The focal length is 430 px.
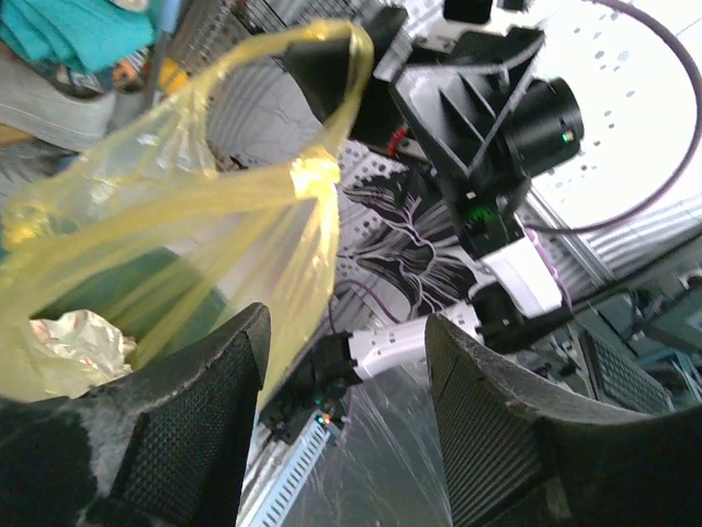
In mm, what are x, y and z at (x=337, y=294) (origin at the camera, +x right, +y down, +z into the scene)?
(-30, 55, 985)

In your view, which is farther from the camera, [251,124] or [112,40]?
[251,124]

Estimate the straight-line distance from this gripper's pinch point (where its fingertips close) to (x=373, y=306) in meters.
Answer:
0.874

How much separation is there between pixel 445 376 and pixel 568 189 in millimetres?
739

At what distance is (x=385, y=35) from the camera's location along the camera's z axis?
282 millimetres

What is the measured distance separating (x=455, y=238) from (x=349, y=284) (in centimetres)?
28.0

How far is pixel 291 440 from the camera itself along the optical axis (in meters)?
0.676

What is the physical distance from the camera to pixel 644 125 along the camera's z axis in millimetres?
657

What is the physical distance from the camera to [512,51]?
0.259 m

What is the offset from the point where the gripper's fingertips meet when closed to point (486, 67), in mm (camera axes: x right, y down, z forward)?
(81, -134, 97)

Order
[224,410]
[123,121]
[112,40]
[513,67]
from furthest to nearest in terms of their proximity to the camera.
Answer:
[123,121] → [112,40] → [513,67] → [224,410]

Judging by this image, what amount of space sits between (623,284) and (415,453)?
49.4 centimetres

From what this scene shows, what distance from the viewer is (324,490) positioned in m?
0.671

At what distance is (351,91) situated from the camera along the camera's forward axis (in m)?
0.272

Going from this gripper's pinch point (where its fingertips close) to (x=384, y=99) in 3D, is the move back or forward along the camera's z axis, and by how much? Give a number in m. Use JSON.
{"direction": "forward", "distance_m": 0.135}

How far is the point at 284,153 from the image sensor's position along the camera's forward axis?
0.934 meters

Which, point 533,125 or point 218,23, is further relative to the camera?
point 218,23

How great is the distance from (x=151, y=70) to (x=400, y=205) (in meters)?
0.498

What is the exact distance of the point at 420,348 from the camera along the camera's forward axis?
637 mm

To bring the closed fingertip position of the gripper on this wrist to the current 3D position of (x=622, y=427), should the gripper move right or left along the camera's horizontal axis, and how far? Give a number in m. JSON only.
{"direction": "right", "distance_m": 0.030}

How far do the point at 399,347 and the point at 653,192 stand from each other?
490mm

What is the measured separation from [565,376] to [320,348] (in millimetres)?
451

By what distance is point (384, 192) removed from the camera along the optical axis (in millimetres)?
885

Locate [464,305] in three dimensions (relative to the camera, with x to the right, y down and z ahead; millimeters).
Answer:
(168, 51, 627)

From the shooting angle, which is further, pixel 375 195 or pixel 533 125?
pixel 375 195

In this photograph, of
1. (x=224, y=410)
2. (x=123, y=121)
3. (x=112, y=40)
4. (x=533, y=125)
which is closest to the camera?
(x=224, y=410)

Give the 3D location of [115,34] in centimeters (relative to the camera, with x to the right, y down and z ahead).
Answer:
(-29.5, -29.7, 53.0)
